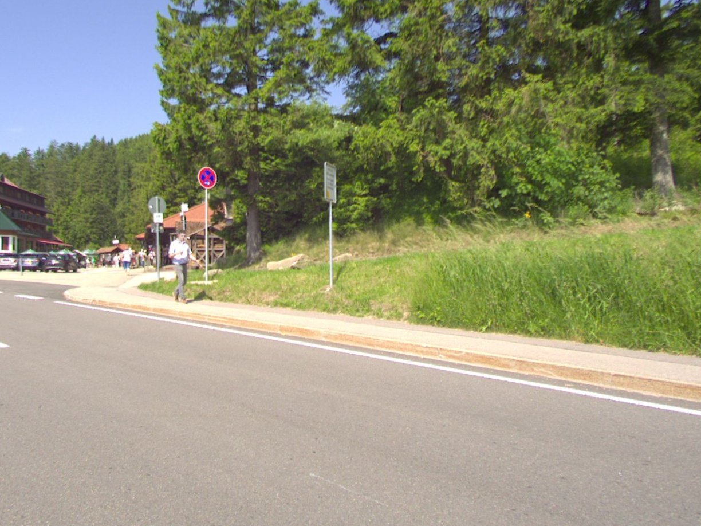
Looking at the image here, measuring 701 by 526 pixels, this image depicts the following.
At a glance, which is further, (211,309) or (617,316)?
(211,309)

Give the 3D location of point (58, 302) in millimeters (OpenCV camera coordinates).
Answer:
(-7993, 1078, 14796)

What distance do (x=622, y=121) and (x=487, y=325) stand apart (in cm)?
1250

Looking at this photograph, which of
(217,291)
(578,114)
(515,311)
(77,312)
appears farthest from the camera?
(578,114)

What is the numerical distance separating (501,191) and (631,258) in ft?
35.9

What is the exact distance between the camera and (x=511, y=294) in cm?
989

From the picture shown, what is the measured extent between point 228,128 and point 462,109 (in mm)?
7643

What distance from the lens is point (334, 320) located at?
1109 cm

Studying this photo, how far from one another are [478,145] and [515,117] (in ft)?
3.99

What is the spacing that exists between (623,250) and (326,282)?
19.5ft

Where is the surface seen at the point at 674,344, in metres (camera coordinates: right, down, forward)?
(4.20, 1.02, 8.29)

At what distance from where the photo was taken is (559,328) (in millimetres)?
9235

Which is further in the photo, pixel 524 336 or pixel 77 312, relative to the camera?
pixel 77 312

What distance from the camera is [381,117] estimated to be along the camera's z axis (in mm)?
19344

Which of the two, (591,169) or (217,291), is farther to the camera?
(591,169)

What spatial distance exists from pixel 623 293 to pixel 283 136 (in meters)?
13.1

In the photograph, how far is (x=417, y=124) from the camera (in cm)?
1776

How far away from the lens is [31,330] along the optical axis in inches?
378

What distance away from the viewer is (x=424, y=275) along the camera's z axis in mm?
11136

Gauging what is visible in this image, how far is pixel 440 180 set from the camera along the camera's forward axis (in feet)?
69.8

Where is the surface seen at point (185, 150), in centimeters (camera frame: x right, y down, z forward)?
(-592, -392, 1972)

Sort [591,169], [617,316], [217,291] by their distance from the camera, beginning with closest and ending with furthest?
1. [617,316]
2. [217,291]
3. [591,169]

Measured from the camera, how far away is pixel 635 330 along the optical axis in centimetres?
873
